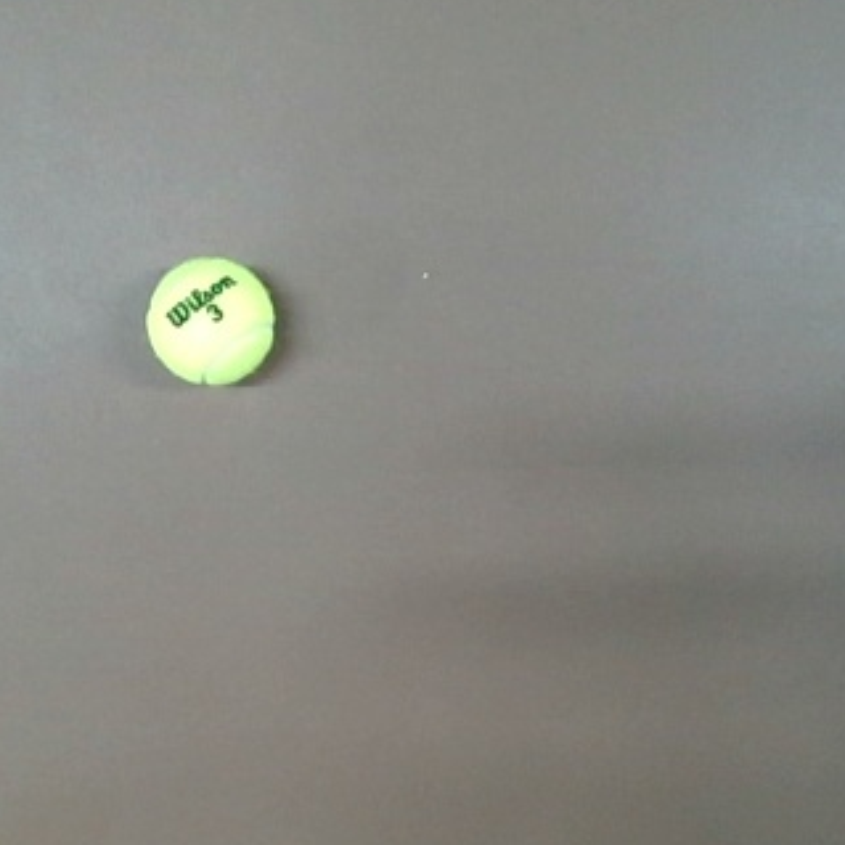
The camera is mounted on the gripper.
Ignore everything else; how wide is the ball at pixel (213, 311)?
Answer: 0.067 m.
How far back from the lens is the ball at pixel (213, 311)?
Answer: 0.533 m.
